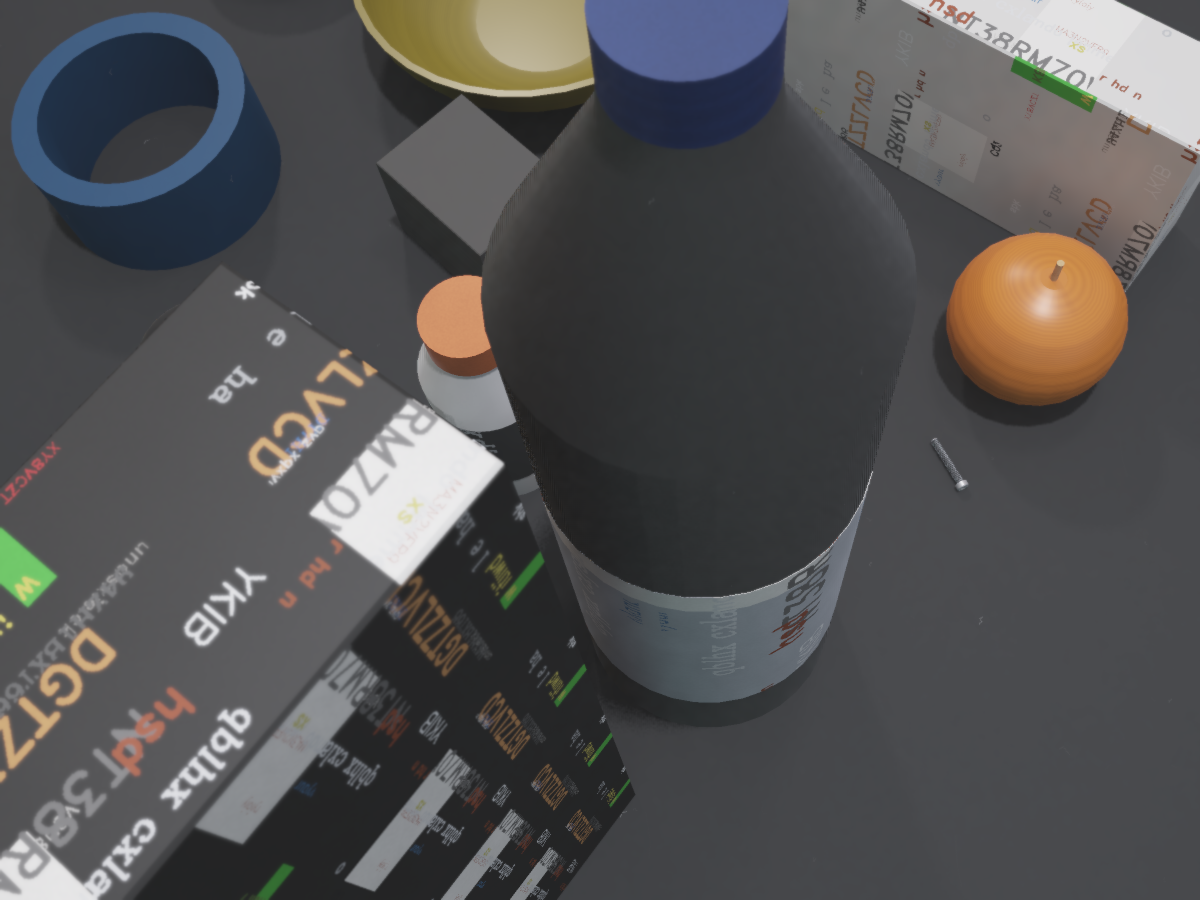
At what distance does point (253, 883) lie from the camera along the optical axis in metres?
0.193

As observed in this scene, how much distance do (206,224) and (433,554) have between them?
0.402 m

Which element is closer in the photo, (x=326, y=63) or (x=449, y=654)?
(x=449, y=654)

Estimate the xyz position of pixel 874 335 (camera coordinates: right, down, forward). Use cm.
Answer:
(5.1, -2.1, 24.4)

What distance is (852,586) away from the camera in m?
0.474

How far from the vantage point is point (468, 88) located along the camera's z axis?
0.522 m

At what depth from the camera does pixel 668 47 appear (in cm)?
18.8

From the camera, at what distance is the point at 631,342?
23.0cm

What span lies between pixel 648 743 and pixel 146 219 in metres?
0.286

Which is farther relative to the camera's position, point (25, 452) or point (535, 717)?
point (25, 452)

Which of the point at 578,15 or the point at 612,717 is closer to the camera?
the point at 612,717

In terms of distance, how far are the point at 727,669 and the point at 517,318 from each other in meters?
0.170

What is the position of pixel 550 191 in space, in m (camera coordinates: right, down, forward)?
(-0.009, -0.046, 0.233)

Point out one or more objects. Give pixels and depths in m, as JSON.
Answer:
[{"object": "bottle", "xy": [700, 353], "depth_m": 0.228}]

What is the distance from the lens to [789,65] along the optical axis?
1.761 ft

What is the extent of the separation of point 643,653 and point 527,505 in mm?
129

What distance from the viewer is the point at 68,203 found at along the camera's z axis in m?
0.516

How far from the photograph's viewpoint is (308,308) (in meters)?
0.541
